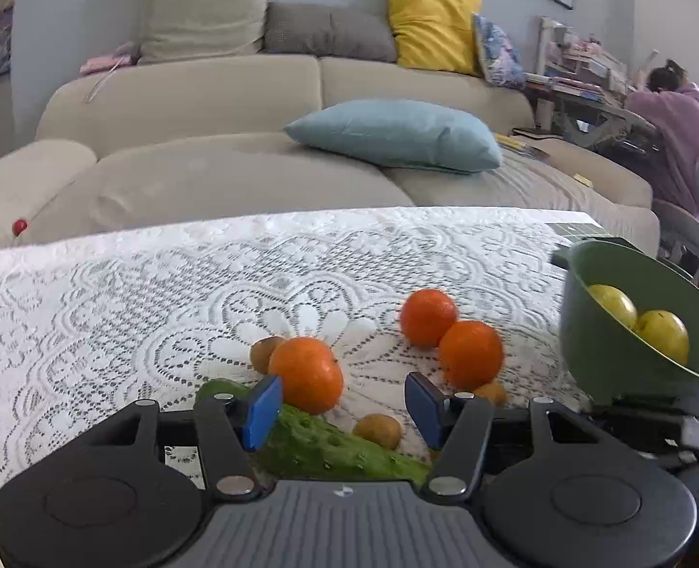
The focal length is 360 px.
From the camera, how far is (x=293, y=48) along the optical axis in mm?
1032

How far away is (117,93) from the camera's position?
33.36 inches

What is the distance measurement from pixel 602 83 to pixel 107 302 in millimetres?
2142

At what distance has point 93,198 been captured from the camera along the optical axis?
0.496 m

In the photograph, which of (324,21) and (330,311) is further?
(324,21)

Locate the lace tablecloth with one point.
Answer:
[99, 320]

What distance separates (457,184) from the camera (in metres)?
0.669

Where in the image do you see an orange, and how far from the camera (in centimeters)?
[307,373], 18.6 centimeters

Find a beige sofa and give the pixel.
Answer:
(244,156)

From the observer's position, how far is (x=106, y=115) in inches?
33.53

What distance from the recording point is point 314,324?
0.281 metres

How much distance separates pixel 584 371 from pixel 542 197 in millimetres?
627

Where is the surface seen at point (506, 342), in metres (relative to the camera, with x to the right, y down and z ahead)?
(0.131, 0.048, 0.278)

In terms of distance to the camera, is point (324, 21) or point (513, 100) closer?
point (324, 21)

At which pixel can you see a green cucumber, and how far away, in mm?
(336, 448), 149 mm

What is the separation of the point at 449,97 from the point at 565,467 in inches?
55.80

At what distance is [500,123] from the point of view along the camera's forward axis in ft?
4.316

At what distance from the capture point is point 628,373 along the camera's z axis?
17.0 centimetres

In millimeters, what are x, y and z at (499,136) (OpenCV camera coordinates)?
(532, -526, 1126)

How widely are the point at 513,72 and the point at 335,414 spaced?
1.587m

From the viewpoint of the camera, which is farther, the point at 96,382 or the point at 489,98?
the point at 489,98
